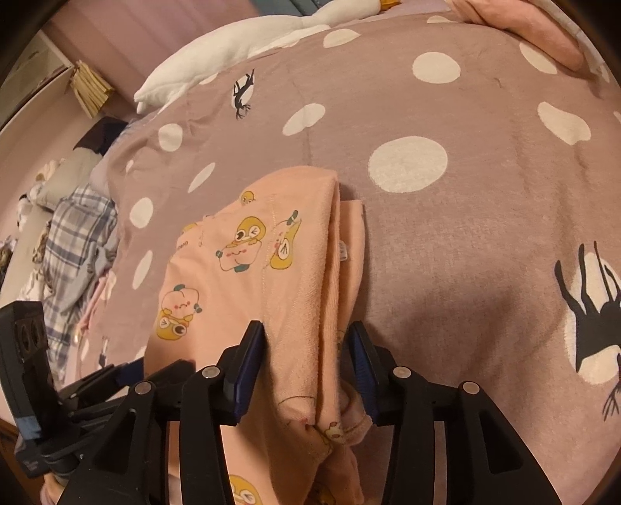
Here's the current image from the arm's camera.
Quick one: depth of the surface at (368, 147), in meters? 0.195 m
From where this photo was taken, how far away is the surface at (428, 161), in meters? 0.155 m
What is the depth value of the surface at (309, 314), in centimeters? 10.0 cm
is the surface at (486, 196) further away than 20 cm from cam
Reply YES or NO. NO
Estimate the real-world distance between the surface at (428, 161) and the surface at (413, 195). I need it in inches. 1.6 in
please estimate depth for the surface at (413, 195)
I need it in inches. 5.8 in
